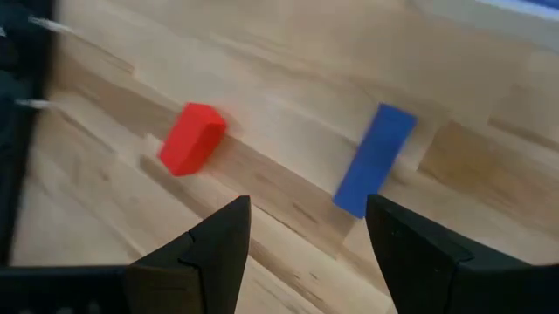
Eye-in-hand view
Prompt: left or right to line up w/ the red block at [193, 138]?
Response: Left.

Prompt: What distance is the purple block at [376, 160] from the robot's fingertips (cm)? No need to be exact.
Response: 9 cm.

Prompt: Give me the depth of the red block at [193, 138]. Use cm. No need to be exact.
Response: 23 cm.

